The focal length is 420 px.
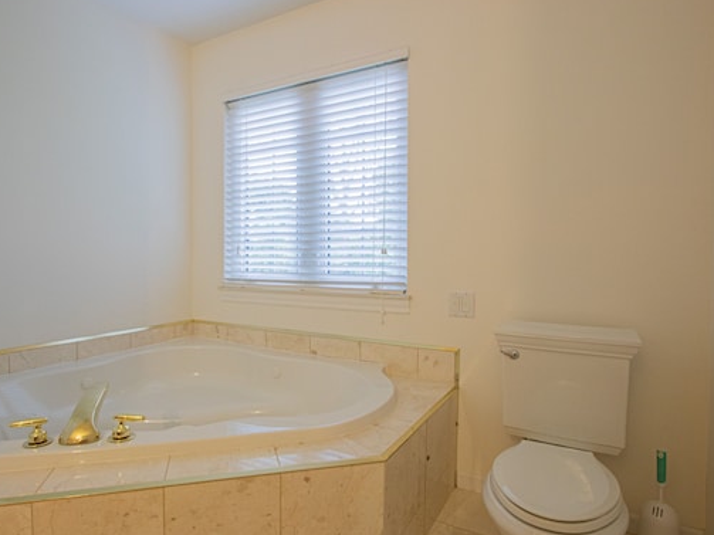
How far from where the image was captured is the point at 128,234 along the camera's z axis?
232cm

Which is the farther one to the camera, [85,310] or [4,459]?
[85,310]

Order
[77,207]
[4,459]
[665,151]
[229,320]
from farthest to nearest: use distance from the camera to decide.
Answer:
[229,320] → [77,207] → [665,151] → [4,459]

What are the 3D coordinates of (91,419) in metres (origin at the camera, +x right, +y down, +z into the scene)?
(-0.85, 0.49, 1.29)

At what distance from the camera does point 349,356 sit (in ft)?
7.35

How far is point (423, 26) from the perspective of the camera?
6.67 ft

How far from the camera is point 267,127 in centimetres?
248

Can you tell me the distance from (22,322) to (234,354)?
105 cm

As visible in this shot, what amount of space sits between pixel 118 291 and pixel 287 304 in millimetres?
955

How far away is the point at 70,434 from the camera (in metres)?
1.20

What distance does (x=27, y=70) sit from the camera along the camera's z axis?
182 cm

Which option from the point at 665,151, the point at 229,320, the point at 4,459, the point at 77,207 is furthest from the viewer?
the point at 229,320

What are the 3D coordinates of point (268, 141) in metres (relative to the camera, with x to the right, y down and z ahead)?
(-0.53, -0.76, 2.48)

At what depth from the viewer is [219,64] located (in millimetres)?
2592

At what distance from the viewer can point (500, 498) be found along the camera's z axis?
4.38 ft

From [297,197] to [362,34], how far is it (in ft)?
2.99

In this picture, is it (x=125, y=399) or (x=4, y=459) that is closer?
(x=4, y=459)

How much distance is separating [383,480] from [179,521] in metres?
0.58

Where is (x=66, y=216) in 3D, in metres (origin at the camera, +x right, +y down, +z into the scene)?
(-1.47, -0.26, 2.00)

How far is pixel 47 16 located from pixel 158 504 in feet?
7.28

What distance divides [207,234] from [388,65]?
1.50 m

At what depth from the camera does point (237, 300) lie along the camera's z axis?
260cm

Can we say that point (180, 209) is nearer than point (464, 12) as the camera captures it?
No
